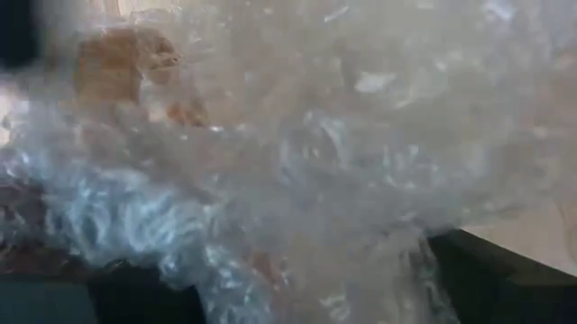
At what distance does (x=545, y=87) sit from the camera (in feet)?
0.409

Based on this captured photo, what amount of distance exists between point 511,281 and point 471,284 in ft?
0.036

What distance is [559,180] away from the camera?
0.125m

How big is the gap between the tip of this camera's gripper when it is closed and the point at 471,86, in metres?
0.088

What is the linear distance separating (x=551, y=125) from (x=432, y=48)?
0.199 ft

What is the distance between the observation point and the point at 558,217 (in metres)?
0.126

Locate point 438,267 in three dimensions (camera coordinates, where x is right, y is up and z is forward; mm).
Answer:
(40, -28, 77)

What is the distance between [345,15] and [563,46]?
3.65 inches

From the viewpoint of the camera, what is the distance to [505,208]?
0.125 m

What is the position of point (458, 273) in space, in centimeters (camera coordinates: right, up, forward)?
(4.1, -2.6, 7.0)

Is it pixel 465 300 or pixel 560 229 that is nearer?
pixel 465 300

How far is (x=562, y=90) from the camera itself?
0.124 meters

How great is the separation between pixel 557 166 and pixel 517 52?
0.052 meters

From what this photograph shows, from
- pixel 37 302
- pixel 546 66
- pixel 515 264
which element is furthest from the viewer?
pixel 546 66

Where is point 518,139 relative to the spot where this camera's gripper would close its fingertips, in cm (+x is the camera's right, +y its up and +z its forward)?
(8.9, 2.9, 1.6)

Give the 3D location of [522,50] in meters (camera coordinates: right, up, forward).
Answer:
(0.101, 0.049, 0.125)

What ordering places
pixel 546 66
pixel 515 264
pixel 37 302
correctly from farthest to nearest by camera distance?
pixel 546 66
pixel 515 264
pixel 37 302

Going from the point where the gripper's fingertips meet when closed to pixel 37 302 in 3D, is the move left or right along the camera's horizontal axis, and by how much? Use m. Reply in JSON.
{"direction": "left", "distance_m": 0.041}

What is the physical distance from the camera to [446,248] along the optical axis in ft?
0.240

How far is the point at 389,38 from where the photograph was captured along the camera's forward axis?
0.422 feet

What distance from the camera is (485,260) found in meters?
0.063

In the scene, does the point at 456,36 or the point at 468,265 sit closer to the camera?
the point at 468,265

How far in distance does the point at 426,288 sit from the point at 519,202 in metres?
0.077

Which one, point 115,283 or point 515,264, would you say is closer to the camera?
point 115,283

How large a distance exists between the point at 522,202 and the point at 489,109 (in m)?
0.043

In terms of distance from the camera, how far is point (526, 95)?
0.412 feet
